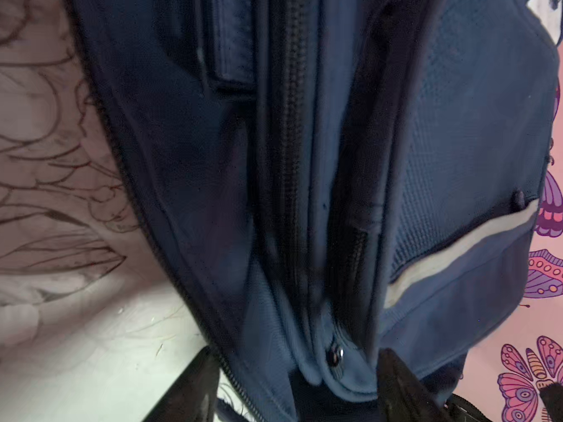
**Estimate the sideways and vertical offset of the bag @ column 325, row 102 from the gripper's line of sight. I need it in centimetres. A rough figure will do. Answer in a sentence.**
The end effector points straight at the bag after shifting 1 cm to the right and 8 cm up.

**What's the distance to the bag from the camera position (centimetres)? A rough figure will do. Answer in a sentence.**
The camera sees the bag at a depth of 7 cm.

